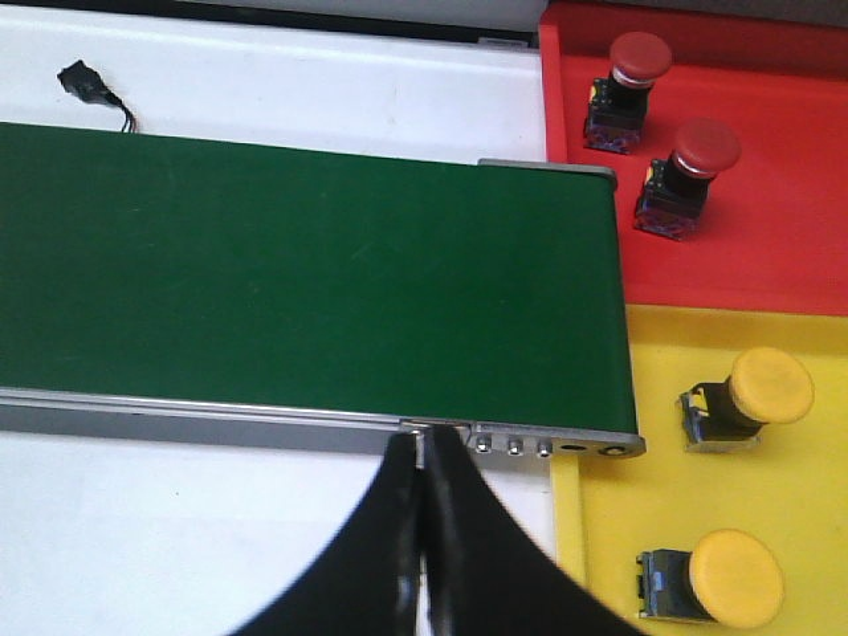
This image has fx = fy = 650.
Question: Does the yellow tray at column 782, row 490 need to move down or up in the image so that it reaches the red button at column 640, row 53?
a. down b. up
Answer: b

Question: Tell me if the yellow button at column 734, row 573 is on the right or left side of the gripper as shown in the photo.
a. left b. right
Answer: b

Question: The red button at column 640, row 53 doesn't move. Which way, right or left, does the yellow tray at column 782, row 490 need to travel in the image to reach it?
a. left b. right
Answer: a

